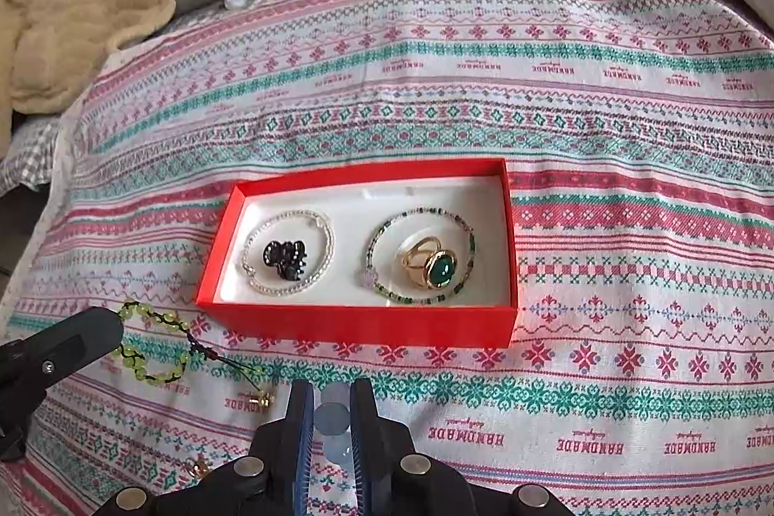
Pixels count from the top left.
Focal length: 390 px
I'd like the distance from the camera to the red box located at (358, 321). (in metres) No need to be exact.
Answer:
0.20 metres.
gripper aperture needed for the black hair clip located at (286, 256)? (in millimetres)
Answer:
24 millimetres.
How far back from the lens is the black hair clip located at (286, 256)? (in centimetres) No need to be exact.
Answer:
22 centimetres.
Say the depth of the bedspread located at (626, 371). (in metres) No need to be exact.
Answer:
0.17 metres.
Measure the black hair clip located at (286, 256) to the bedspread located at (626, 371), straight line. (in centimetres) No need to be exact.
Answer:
21 centimetres.
